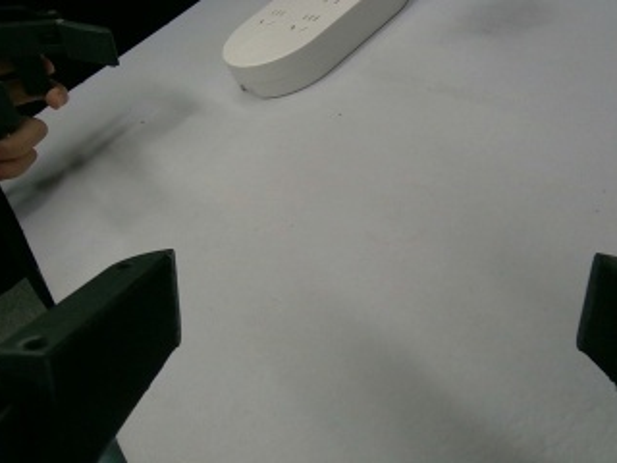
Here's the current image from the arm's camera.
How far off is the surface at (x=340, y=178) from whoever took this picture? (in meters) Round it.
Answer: 0.25 m from the camera.
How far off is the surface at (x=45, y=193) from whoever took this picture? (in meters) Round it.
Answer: 0.38 m from the camera.
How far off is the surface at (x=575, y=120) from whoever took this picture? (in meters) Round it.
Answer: 0.20 m from the camera.
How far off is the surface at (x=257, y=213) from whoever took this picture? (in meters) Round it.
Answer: 0.26 m from the camera.
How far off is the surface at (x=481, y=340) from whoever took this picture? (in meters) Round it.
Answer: 0.16 m from the camera.
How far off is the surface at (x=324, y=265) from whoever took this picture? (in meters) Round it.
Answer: 0.21 m from the camera.
